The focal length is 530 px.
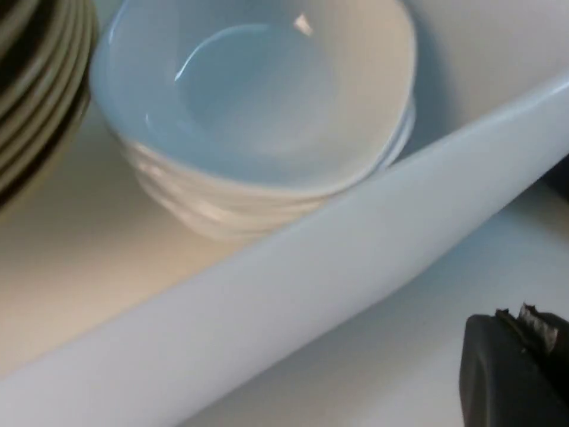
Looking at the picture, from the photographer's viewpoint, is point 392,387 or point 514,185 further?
point 392,387

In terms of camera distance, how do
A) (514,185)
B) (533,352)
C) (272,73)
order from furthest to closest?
(272,73) > (514,185) > (533,352)

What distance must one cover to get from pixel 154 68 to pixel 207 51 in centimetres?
3.3

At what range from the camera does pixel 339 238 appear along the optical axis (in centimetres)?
14.4

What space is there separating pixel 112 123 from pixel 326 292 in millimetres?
112

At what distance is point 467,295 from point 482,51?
0.132 meters

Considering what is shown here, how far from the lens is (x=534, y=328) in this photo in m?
0.104

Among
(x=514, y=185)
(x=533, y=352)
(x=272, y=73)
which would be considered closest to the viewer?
(x=533, y=352)

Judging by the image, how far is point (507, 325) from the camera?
106mm

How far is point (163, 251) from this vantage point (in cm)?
29.2

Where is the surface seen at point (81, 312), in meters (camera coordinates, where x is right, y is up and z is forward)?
(-0.102, -0.050, 0.277)

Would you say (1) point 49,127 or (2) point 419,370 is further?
(2) point 419,370

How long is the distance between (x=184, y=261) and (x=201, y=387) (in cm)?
16.4

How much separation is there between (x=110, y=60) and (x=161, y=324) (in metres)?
0.126

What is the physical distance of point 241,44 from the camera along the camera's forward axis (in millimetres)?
261

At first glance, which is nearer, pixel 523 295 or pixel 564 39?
pixel 564 39

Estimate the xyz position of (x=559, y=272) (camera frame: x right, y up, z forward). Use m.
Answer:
(0.157, -0.034, 0.299)

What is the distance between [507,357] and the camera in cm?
9.5

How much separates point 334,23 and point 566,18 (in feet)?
0.345

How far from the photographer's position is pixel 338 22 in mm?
254

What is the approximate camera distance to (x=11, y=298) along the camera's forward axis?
27.7 centimetres

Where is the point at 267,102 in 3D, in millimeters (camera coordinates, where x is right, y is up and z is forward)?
(-8, 52, 251)

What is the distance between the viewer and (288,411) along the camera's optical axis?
0.262 m
